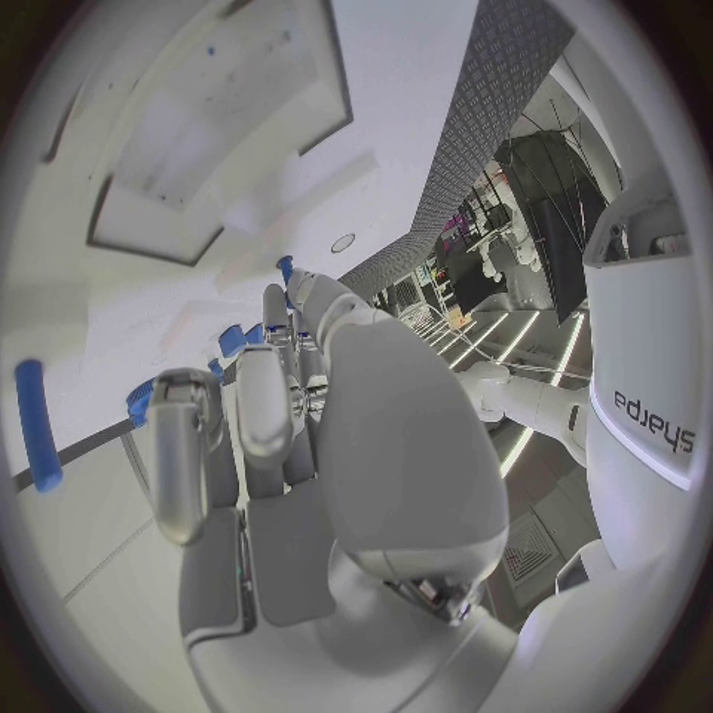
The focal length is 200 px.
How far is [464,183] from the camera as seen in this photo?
170mm

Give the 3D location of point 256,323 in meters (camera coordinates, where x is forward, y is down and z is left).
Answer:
(0.196, -0.027, 0.098)

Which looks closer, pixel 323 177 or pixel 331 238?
pixel 323 177

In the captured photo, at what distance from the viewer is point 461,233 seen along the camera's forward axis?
1871 mm

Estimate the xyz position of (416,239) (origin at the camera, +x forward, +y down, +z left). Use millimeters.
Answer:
(306, -158, -114)

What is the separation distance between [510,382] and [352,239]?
0.47 m

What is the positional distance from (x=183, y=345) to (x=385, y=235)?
0.21 metres

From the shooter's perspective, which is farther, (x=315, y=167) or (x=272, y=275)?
(x=272, y=275)

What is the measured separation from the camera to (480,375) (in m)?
0.42

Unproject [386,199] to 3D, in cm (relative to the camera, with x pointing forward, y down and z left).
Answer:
(13.5, -9.7, -2.9)

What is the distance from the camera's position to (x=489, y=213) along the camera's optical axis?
5.710 ft

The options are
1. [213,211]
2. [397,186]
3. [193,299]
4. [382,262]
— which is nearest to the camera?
[213,211]

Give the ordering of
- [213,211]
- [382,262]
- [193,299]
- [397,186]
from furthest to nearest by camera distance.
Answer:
1. [382,262]
2. [397,186]
3. [193,299]
4. [213,211]

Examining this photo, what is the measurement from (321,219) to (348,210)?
2.2 centimetres

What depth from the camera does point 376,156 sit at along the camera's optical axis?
0.288 ft

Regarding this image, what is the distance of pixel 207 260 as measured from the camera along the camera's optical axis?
0.08 meters

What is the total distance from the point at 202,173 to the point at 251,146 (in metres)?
0.01

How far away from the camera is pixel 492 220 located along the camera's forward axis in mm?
1739

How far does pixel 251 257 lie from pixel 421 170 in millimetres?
129

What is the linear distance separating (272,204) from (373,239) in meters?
0.14

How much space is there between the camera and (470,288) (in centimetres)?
251.2

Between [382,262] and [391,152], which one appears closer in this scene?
[391,152]

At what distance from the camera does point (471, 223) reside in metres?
1.91
